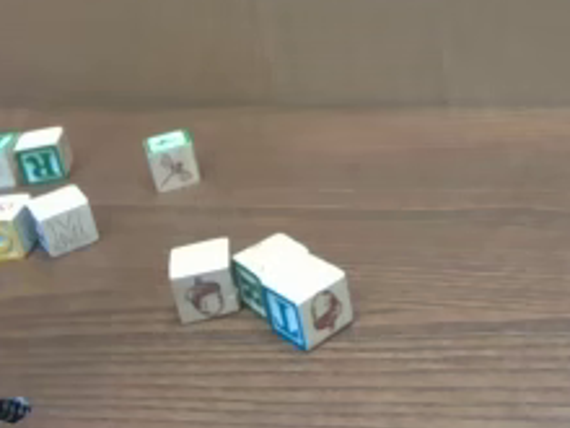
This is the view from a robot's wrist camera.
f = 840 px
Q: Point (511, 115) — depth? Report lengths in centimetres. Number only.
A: 60.4
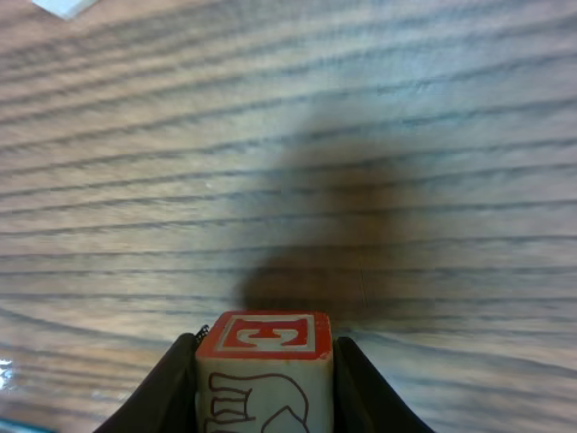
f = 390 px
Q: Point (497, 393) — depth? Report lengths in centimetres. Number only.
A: 11.0
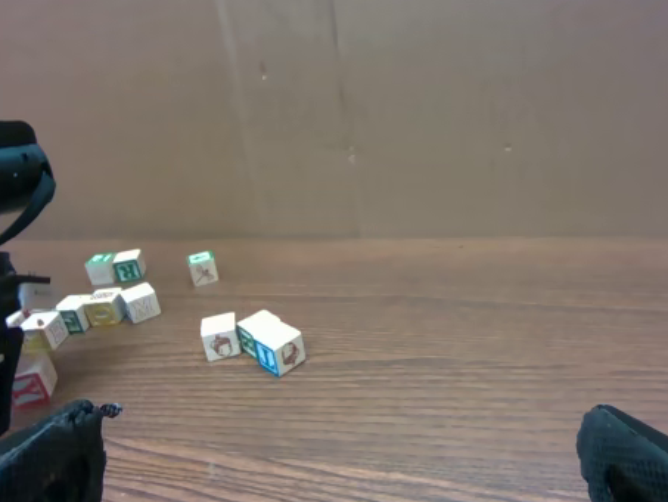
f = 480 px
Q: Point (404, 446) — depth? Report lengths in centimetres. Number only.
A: 32.3
